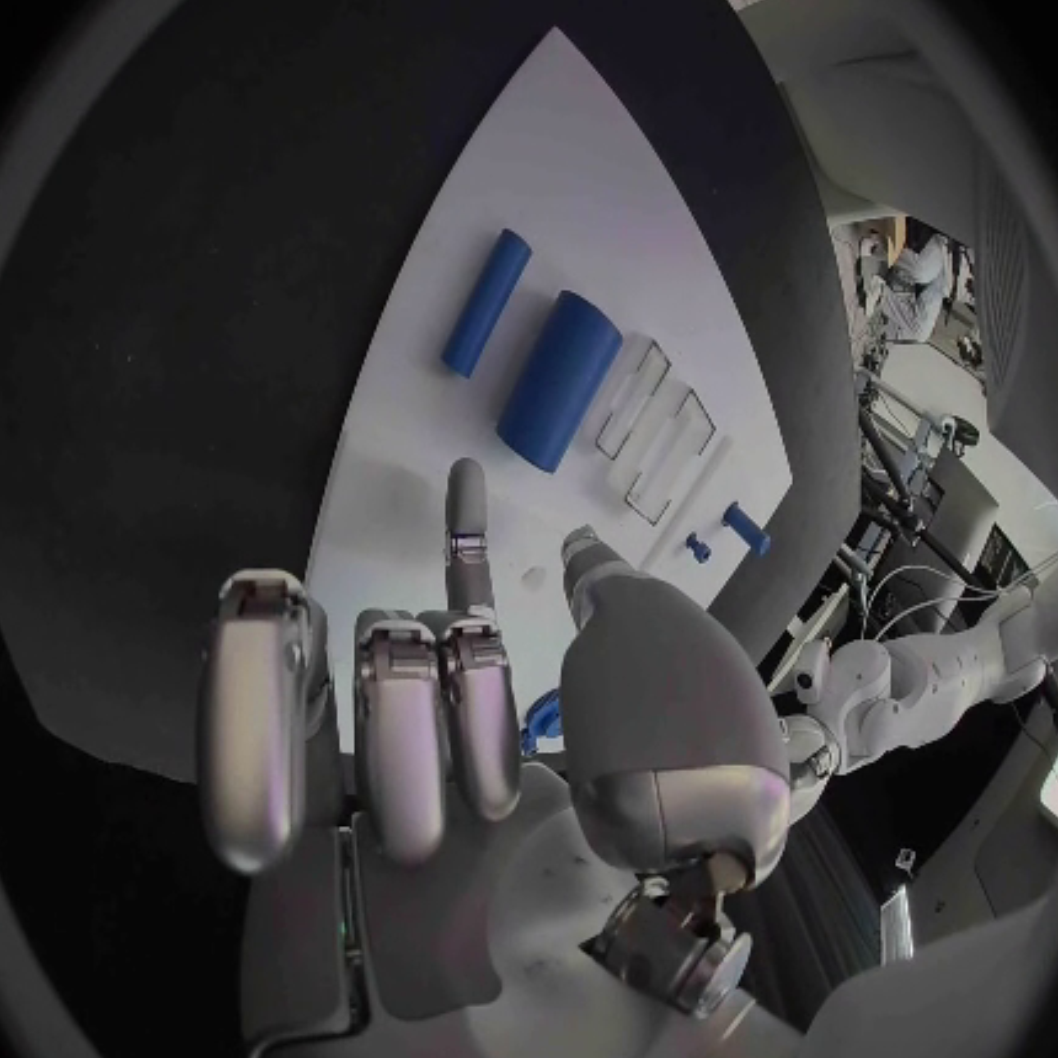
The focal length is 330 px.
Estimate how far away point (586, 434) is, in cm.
17.7
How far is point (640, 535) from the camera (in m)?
0.236
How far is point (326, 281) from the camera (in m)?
0.098
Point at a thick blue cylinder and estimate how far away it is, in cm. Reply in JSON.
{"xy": [576, 345], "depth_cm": 12.1}
